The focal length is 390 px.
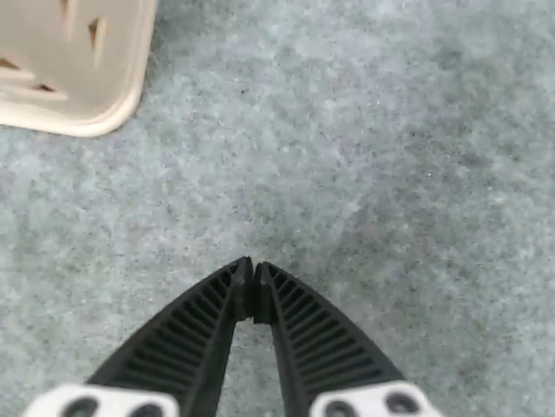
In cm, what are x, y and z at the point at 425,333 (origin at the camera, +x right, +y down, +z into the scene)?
(4.9, 4.3, 13.8)

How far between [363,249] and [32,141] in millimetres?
121

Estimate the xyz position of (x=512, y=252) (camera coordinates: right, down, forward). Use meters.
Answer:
(0.081, 0.016, 0.142)

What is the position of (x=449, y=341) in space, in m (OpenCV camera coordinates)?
(0.057, 0.046, 0.138)

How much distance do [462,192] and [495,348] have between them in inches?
2.21

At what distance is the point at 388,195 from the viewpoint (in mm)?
141

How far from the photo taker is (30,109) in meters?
0.133

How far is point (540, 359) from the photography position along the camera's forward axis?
139mm

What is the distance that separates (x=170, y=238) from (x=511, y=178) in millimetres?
125

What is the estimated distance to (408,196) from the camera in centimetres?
14.2

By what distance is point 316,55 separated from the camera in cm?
14.4

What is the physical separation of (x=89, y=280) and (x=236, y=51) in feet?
0.312

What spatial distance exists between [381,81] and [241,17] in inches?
2.22

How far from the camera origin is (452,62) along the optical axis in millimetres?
147

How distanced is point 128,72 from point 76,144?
0.031m

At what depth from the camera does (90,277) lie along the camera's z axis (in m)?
0.134

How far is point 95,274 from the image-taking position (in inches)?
5.26

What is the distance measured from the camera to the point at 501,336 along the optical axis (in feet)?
0.456
